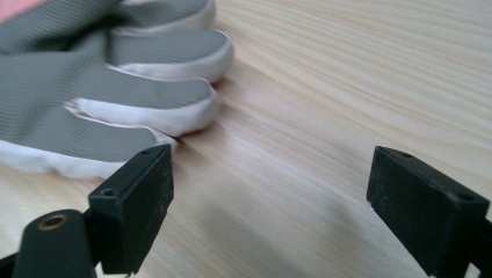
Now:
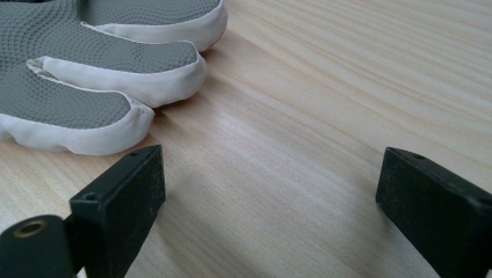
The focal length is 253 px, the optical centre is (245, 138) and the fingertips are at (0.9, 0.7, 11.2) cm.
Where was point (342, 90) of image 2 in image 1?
[340, 110]
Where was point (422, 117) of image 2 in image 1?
[412, 132]
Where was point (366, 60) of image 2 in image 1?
[359, 81]
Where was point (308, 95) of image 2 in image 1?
[309, 116]
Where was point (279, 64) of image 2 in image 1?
[281, 88]
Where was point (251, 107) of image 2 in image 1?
[259, 130]
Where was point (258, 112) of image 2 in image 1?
[265, 135]
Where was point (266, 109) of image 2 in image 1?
[273, 131]
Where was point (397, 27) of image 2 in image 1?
[387, 47]
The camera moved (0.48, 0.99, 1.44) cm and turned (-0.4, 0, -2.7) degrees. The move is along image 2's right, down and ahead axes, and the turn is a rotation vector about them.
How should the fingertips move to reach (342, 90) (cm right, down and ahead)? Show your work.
Same point in image 1: (340, 110)
Lens distortion: small
Corrected for the turn = (340, 110) rotated by (0.4, 0, 2.7) degrees = (341, 113)
Shift in y = 113 - 90 = 23 px
Pixels from centre = 113 - 138 = -25 px
Depth = (focal length · move down - pixels from centre · move ahead) / shift = (253 · 0.99 - (-25) · 1.44) / 23 = (250.47 - (-36)) / 23 = 286.47 / 23 = 12.5 cm
Right of the camera = (x - centre x) · depth / focal length = (342 - 245) · 12.5 / 253 = 4.8 cm
Down from the camera = (y - centre y) · depth / focal length = (90 - 138) · 12.5 / 253 = -2.4 cm
From the fingertips = (right, down, depth) - fingertips = (4.8, -2.4, 12.5) - (0.9, 0.7, 11.2) = (3.9, -3.1, 1.3) cm
Between the fingers? no
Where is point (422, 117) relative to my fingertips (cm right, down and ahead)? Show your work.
Same point in image 1: (412, 132)
Lens distortion: small
Corrected for the turn = (412, 132) rotated by (0.4, 0, 2.7) degrees = (412, 138)
Shift in y = 138 - 117 = 21 px
Pixels from centre = 138 - 138 = 0 px
Depth = (focal length · move down - pixels from centre · move ahead) / shift = (253 · 0.99 - 0 · 1.44) / 21 = (250.47 - 0) / 21 = 250.47 / 21 = 11.9 cm
Right of the camera = (x - centre x) · depth / focal length = (422 - 245) · 11.9 / 253 = 8.3 cm
Down from the camera = (y - centre y) · depth / focal length = (117 - 138) · 11.9 / 253 = -1.0 cm
From the fingertips = (right, down, depth) - fingertips = (8.3, -1.0, 11.9) - (0.9, 0.7, 11.2) = (7.4, -1.7, 0.7) cm
Between the fingers? no
